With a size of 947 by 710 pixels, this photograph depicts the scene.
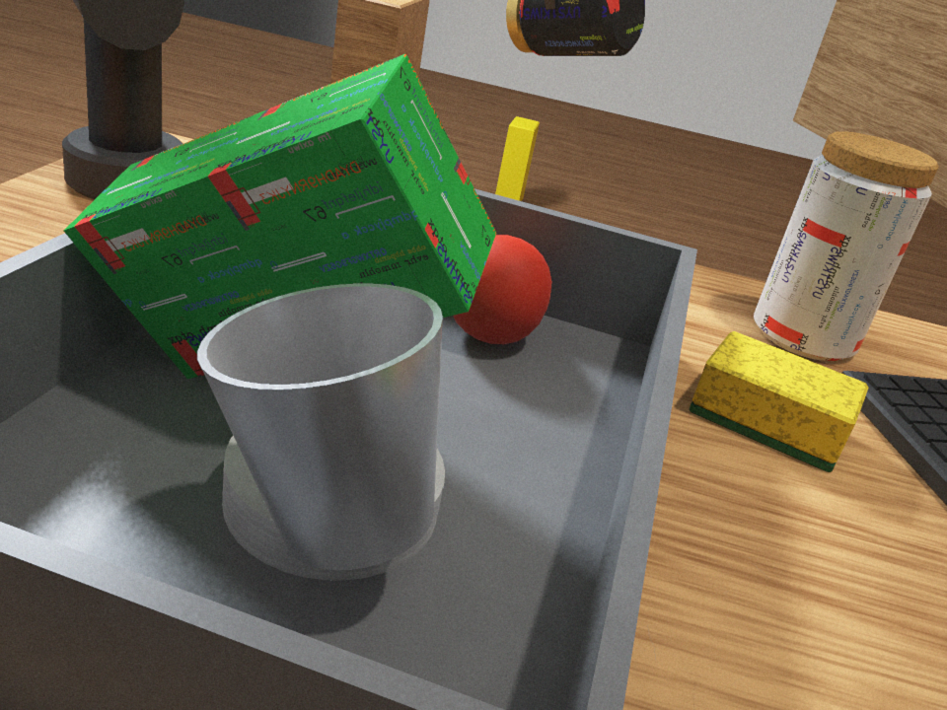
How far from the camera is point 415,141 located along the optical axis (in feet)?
1.195

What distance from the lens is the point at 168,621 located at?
9.21 inches

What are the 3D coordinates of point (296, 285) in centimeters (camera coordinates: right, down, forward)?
(-8.1, -3.2, 39.2)

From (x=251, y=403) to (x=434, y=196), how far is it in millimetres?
141

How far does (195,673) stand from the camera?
0.790 ft

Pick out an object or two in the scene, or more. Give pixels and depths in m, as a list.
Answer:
- sponge [779,399]: 0.491 m
- box [291,211]: 0.365 m

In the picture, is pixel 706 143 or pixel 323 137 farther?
pixel 706 143

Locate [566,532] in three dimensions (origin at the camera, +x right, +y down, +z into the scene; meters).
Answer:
(0.044, 0.084, 0.402)

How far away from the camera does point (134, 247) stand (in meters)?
0.399

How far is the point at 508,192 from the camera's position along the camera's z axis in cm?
318.0

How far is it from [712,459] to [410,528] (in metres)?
0.232

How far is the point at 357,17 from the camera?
1.649m

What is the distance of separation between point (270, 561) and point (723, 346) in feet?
1.011

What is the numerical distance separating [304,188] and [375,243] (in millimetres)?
37

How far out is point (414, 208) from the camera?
0.352 meters

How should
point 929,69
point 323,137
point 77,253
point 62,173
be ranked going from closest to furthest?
point 323,137
point 77,253
point 62,173
point 929,69

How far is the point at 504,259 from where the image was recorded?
50.8 centimetres

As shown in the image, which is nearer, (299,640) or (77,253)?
(299,640)
